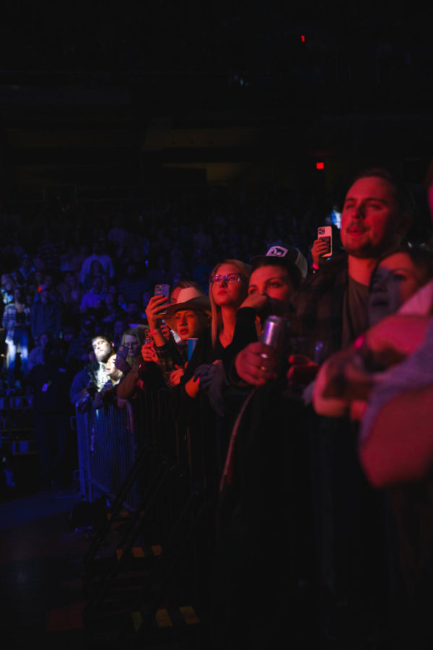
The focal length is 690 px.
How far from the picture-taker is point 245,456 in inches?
81.7

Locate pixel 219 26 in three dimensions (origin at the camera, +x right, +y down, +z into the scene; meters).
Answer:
(0.10, -9.32, 21.59)

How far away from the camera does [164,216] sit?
16.4m

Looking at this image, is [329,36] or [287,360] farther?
[329,36]

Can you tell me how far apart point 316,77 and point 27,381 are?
13548 millimetres

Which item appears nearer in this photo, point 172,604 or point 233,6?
point 172,604

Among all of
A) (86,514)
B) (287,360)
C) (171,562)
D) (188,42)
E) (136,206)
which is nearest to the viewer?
(287,360)

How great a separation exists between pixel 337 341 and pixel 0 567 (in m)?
4.42

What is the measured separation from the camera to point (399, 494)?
4.52ft

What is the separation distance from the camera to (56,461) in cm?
988

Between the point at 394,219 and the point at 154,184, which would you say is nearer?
the point at 394,219

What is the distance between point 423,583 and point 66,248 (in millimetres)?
13838

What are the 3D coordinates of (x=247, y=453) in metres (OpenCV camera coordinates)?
(0.09, 0.38, 2.07)

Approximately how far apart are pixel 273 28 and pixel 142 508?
21115 mm

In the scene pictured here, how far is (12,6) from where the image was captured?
21.4 m

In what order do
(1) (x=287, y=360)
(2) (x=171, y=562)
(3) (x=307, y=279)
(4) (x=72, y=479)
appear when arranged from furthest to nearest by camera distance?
1. (4) (x=72, y=479)
2. (2) (x=171, y=562)
3. (3) (x=307, y=279)
4. (1) (x=287, y=360)

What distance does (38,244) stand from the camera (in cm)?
1538

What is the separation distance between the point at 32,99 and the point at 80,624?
1822 centimetres

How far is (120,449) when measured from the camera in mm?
6008

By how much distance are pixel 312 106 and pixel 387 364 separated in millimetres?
20396

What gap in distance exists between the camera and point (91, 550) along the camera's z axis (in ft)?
15.4

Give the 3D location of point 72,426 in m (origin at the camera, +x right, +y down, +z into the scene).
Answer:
(-2.14, 1.51, 10.27)

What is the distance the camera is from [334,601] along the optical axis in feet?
5.55
